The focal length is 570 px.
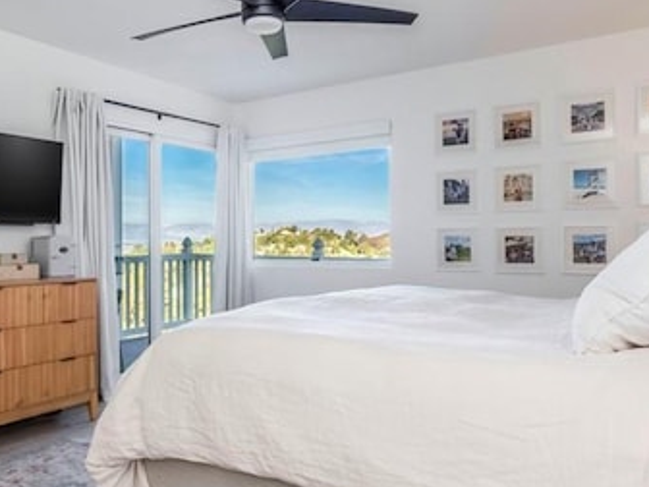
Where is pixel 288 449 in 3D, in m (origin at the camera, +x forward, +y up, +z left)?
(1.74, -0.62, 0.12)

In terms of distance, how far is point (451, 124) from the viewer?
14.9 ft

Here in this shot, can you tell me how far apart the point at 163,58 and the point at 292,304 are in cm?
244

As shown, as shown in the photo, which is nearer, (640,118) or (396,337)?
(396,337)

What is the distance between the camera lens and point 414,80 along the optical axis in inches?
184

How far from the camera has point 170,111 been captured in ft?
15.6

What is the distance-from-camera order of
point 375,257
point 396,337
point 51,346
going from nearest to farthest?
point 396,337 < point 51,346 < point 375,257

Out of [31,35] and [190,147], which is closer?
[31,35]

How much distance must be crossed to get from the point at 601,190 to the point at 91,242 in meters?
3.52

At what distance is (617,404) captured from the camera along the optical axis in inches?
55.1

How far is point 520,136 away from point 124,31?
9.35 feet

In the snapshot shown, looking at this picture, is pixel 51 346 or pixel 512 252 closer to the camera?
pixel 51 346

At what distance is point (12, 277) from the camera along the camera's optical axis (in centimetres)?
321

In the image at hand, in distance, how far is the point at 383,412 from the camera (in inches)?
63.6

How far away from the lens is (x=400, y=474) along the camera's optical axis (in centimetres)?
156

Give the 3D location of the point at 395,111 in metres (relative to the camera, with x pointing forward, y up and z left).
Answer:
(4.77, 1.09, -0.55)

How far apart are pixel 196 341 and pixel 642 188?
3234 millimetres

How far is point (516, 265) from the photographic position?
14.2 feet

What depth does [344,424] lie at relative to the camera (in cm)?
166

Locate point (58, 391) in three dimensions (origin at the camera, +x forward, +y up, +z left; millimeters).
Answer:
(3320, -904, 1632)

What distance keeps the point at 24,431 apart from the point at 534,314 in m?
2.92

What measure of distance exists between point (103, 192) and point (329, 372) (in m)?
2.88

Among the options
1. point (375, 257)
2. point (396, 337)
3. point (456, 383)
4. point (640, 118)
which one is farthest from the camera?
point (375, 257)
